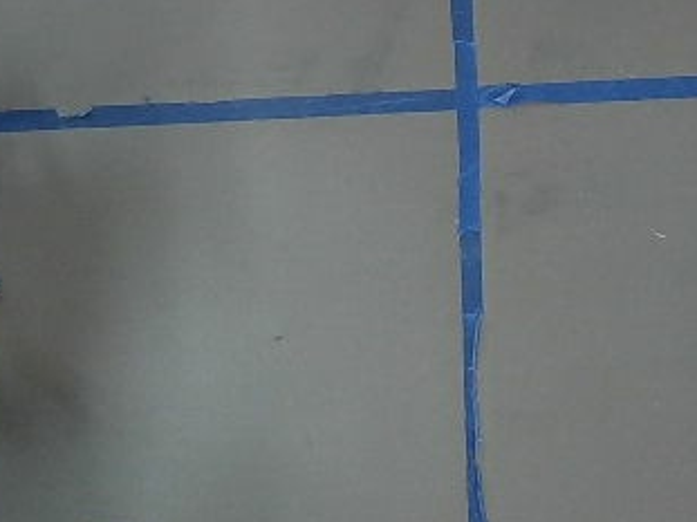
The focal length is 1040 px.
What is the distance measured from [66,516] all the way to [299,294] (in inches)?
6.17

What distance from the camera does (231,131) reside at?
18.86 inches

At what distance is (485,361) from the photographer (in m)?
0.50

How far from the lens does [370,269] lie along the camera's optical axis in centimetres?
49.0

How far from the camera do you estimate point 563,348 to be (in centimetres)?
49.6

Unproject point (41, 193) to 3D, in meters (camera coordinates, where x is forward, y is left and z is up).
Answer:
(0.486, 0.143, 0.031)

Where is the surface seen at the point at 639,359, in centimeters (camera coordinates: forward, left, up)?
(49.7, -13.8, -4.6)

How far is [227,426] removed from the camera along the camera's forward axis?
0.51 metres

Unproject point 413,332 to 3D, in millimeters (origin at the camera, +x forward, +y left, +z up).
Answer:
(496, -31, -34)

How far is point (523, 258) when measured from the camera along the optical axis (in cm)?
48.8

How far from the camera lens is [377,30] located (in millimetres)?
469

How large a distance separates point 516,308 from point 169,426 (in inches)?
6.87

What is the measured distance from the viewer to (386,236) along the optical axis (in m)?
0.49

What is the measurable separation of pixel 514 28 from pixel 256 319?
181 millimetres

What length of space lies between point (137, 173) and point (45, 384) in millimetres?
110

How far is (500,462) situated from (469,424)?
0.079 feet

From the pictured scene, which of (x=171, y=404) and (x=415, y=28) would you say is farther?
(x=171, y=404)

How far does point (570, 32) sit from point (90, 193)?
0.23m

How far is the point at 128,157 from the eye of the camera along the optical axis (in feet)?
1.58
